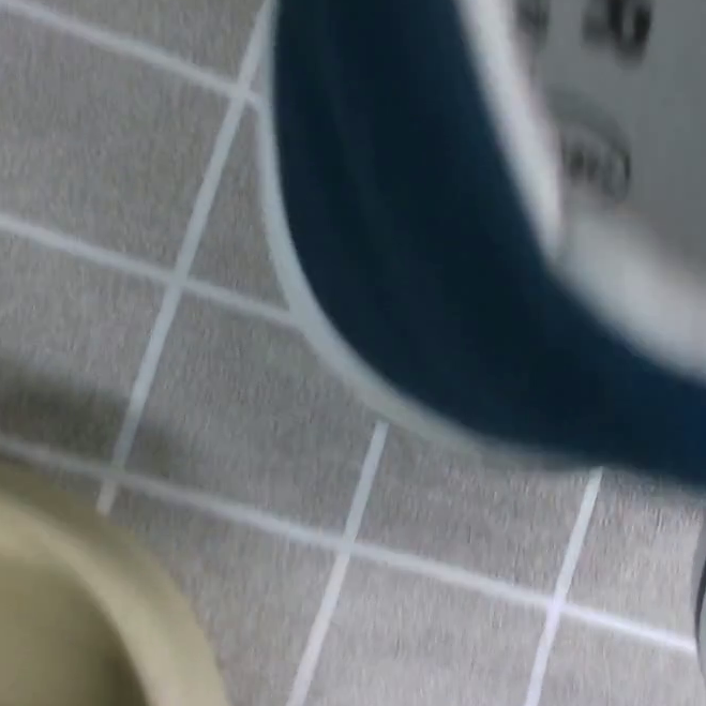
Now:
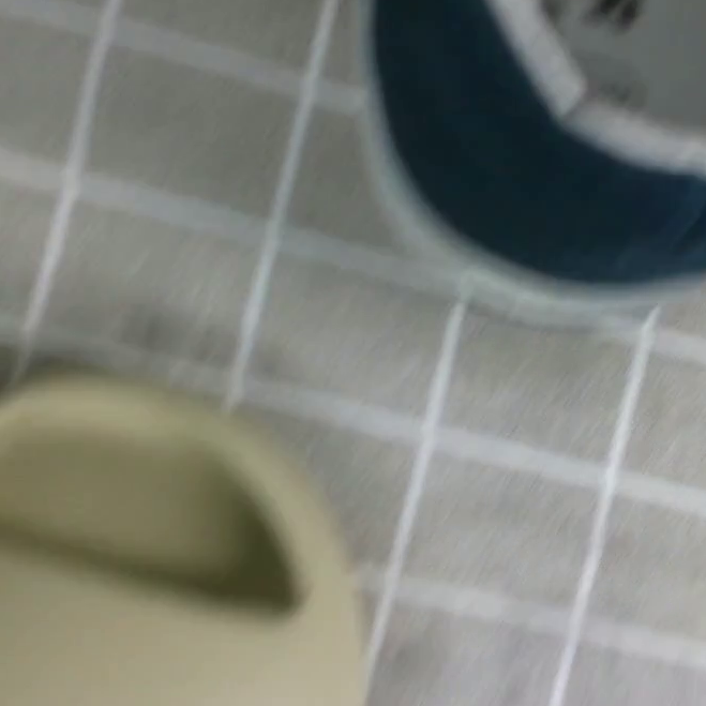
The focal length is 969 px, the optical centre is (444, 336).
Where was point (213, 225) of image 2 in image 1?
[99, 265]
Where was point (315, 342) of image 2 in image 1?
[218, 411]
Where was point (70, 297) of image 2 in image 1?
out of view
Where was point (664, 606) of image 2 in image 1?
out of view
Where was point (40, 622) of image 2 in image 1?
out of view
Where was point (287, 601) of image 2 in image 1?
out of view
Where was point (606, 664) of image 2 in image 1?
out of view
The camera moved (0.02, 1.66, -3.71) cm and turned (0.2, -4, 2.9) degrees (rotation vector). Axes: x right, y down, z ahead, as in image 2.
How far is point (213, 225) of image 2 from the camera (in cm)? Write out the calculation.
Match in image 1: (99, 265)
Lens distortion: small
Corrected for the turn = (99, 265) rotated by (-0.2, 4, -2.9) degrees = (171, 285)
Shift in y = 285 - 225 = 60 px
Pixels from centre = 285 - 336 = -51 px
Depth = (focal length * move down - pixels from centre * move ahead) / shift = (969 * 1.66 - (-51) * (-3.71)) / 60 = (1608.54 - 189.21) / 60 = 1419.33 / 60 = 23.7 cm
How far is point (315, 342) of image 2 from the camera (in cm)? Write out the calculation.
Match in image 1: (218, 411)
Lens distortion: small
Corrected for the turn = (218, 411) rotated by (-0.2, 4, -2.9) degrees = (292, 423)
Shift in y = 423 - 342 = 81 px
Pixels from centre = 423 - 336 = 87 px
Depth = (focal length * move down - pixels from centre * move ahead) / shift = (969 * 1.66 - 87 * (-3.71)) / 81 = (1608.54 - (-322.77)) / 81 = 1931.31 / 81 = 23.8 cm
